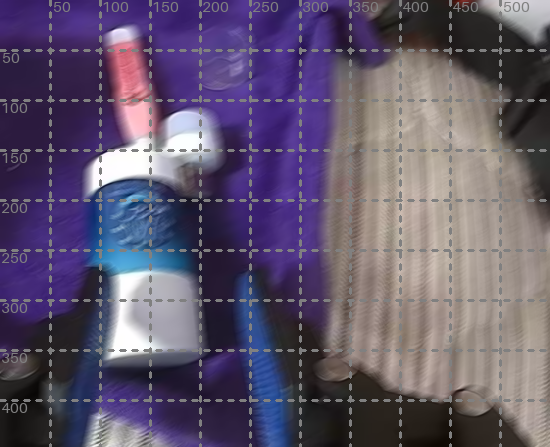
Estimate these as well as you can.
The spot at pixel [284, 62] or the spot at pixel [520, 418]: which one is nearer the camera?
The spot at pixel [520, 418]
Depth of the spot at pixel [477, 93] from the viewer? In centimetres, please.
23.6 cm
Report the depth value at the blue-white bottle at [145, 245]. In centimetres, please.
14.2 cm
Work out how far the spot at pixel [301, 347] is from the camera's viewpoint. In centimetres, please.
9.5 cm
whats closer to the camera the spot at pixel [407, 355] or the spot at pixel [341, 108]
The spot at pixel [407, 355]
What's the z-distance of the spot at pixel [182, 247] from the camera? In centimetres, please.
15.0 cm
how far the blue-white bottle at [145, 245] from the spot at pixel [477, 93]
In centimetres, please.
19.8 cm
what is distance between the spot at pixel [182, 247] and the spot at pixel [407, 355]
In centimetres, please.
9.7 cm
